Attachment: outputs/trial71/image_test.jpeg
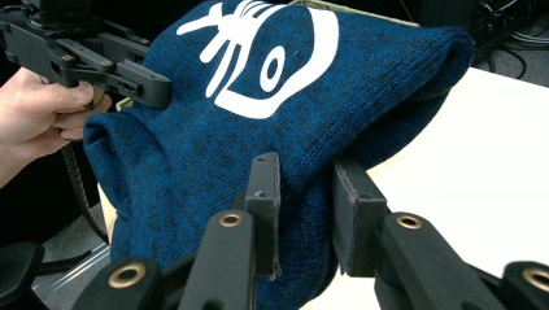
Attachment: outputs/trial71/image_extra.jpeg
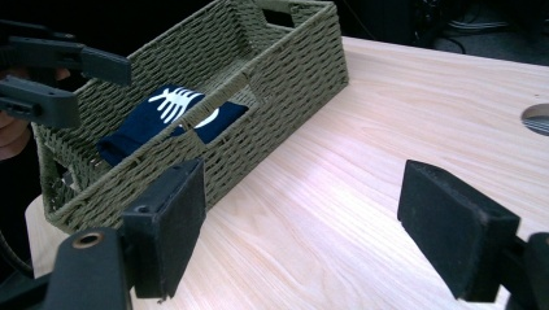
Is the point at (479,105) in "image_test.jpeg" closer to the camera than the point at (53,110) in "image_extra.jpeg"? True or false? false
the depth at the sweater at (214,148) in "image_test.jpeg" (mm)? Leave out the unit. 133
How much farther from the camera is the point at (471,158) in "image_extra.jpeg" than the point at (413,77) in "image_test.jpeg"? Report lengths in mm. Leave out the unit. 207
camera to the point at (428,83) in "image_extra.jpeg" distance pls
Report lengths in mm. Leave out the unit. 370
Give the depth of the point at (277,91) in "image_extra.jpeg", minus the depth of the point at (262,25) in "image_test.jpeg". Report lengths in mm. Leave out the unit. 196
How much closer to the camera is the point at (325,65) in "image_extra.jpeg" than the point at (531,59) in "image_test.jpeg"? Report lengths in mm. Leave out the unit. 956
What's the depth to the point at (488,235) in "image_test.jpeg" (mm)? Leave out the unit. 278
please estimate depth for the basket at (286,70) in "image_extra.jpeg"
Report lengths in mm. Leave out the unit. 339
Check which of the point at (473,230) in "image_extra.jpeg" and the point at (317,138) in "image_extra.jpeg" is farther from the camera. point at (317,138) in "image_extra.jpeg"
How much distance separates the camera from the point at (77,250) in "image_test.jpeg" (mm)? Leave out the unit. 1312
